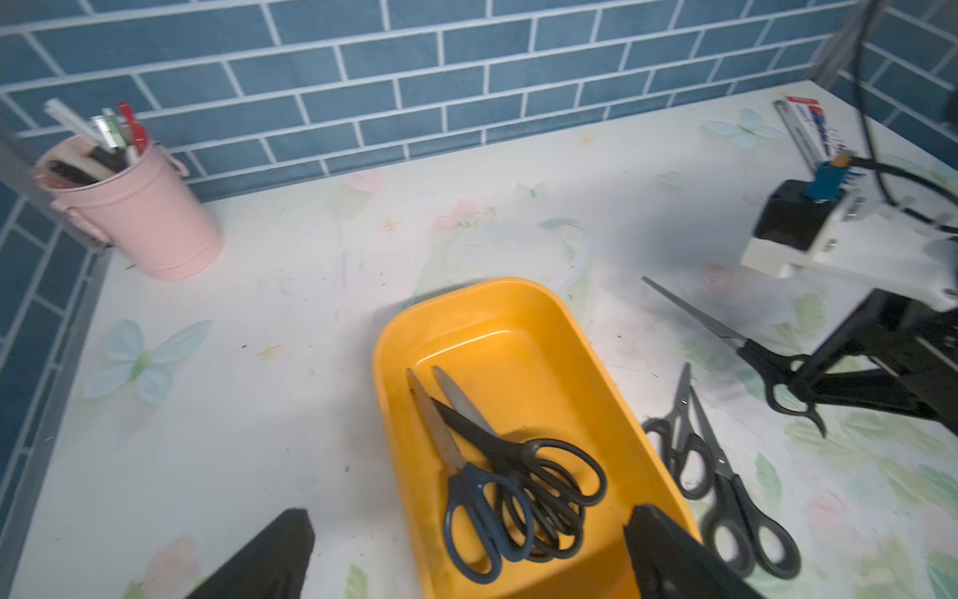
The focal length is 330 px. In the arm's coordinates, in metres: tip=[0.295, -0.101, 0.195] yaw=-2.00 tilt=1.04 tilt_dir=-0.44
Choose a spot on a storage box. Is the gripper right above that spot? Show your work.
Storage box: at (519, 321)
Spot straight below the gripper: (466, 537)
Offset right in the image ≈ 0.052 m
Offset up in the image ≈ 0.168 m
Image right, in the arm's axes = (cos(yaw), sin(yaw)) = (cos(-2.00), sin(-2.00)) = (-0.416, -0.909)
Image up, in the arm's axes = (-sin(yaw), cos(yaw)) = (0.909, -0.416)
Move = offset right * image right + offset up * image up = 0.052 * (-0.416, -0.909) + 0.168 * (0.909, -0.416) = (0.131, -0.117) m
Goal = tip + move = (0.295, -0.101) + (0.131, -0.117) = (0.426, -0.218) m
Length of the move = sqrt(0.131^2 + (-0.117)^2) = 0.176 m
Lined up (within 0.02 m)? 0.176 >= 0.02, so no
